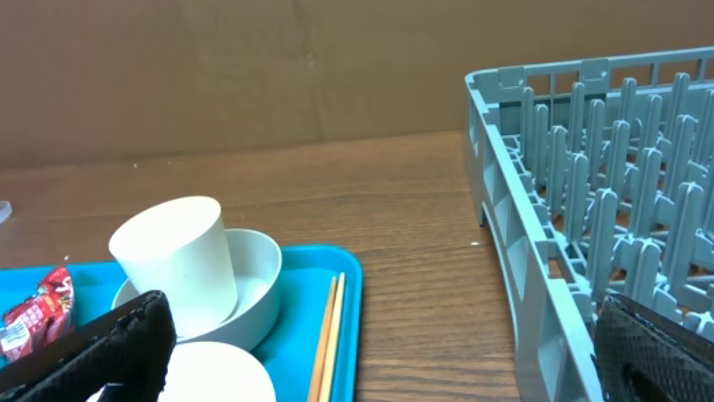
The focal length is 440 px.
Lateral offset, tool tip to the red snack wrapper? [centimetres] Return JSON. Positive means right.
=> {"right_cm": -25.8}
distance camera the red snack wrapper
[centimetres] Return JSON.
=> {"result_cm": 32.8}
